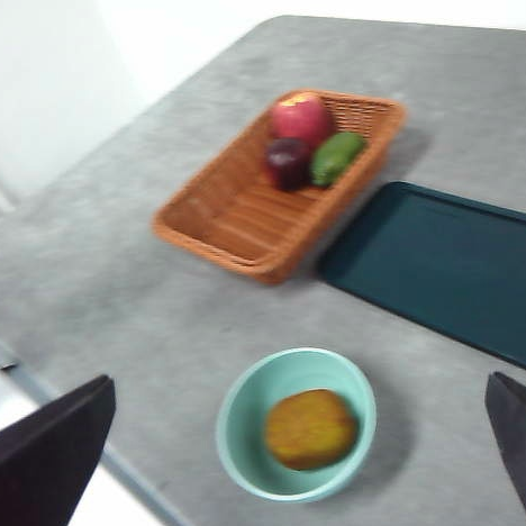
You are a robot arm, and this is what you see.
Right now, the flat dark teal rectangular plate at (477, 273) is 40.1 centimeters from the gripper tips.
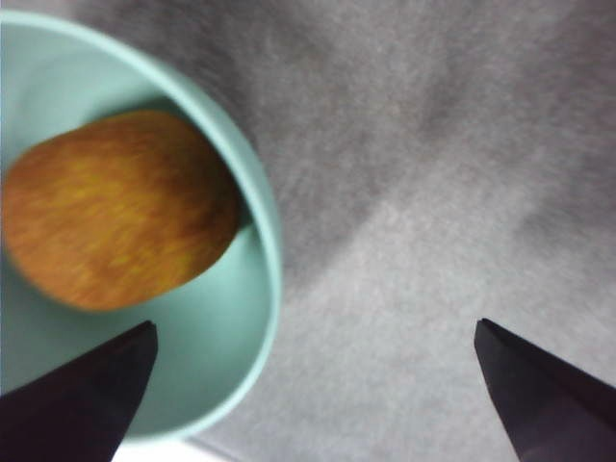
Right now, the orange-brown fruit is 6.6 centimeters from the gripper tips.
